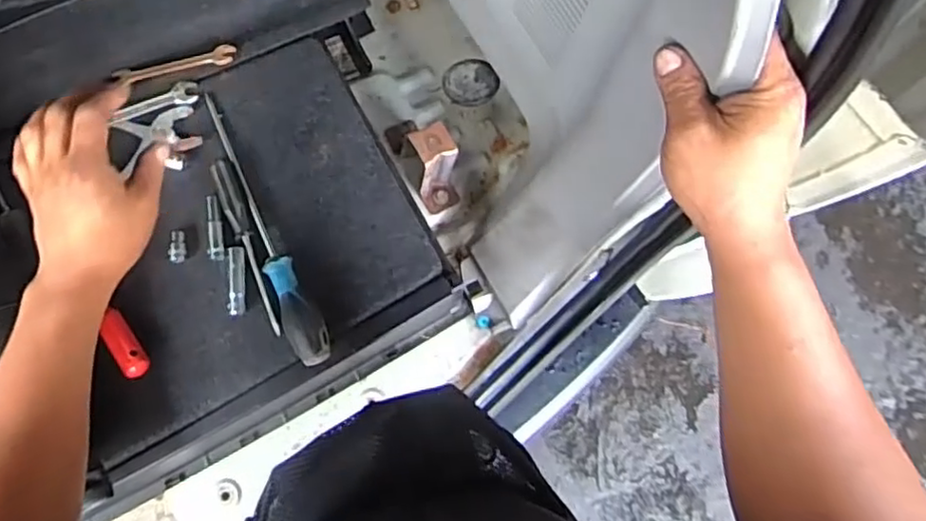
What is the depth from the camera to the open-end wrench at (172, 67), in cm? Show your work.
Edge pixels: (117, 80), (237, 49)
True size across the view ≈ 13.5 cm
Size in the image = sqrt((237 - 117)^2 + (80 - 49)^2) = 124 px
Focal length ≈ 660 px
Depth = focal length * true size / size in the image = 660 * 13.5 / 124 = 71.9 cm
